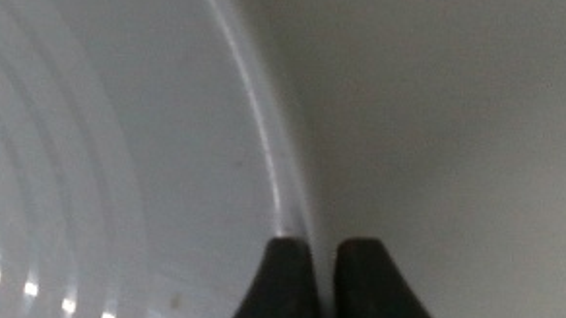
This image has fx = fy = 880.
The camera's distance to the point at (268, 97) comes out to 136 mm.
Relative to the camera, the point at (450, 231) sits at a depth of 137 mm.
The distance of the point at (483, 293) from the point at (268, 97) is about 45 mm.
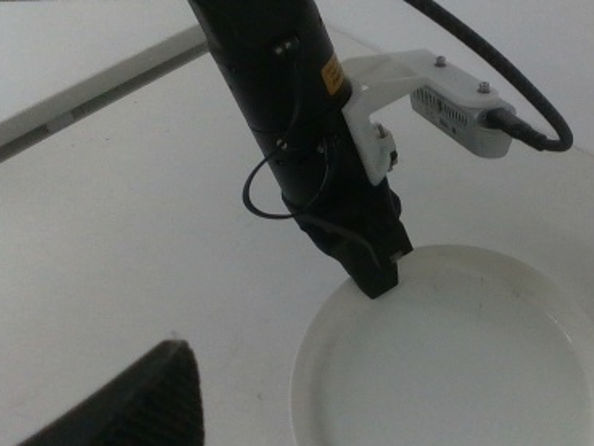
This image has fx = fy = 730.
The camera's distance to the point at (411, 58) comes out to 391 mm.
Relative to the camera, the white bowl located at (456, 382) sits at a depth of 499 mm.
The distance of the point at (528, 346) from the white bowl located at (456, 382) is about 60 mm.
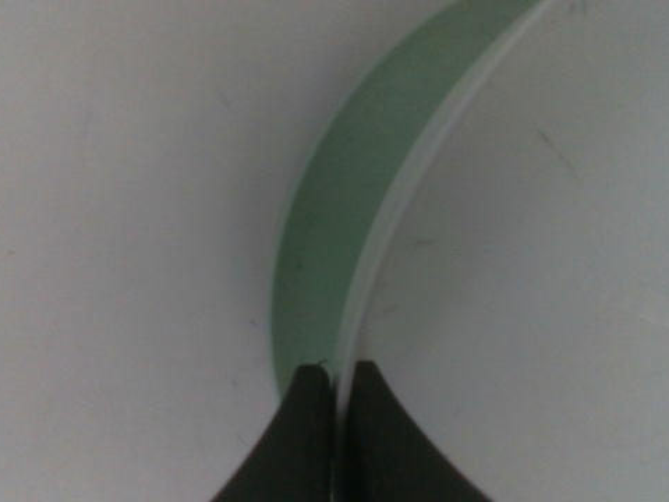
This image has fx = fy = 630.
The camera's distance to the point at (655, 399) comes out to 146 mm.
Relative to the camera, the green bowl located at (324, 237) sits at a depth of 183 mm.
The distance of the green bowl located at (324, 237) from the point at (655, 399) is about 92 mm.
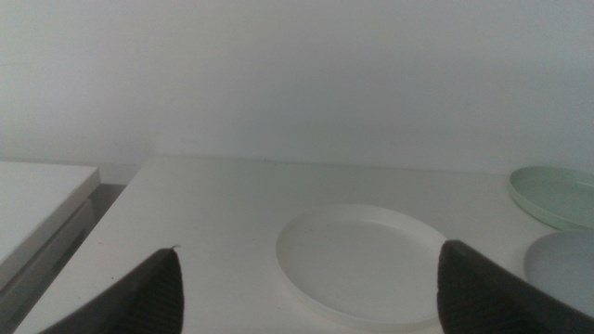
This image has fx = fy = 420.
The camera's distance to the grey bowl located at (566, 264) comes out to 455 mm.
Relative to the camera, the white bowl located at (361, 260) sits at a depth of 440 mm.
The distance of the green bowl located at (557, 194) from the point at (329, 142) is about 339 mm.
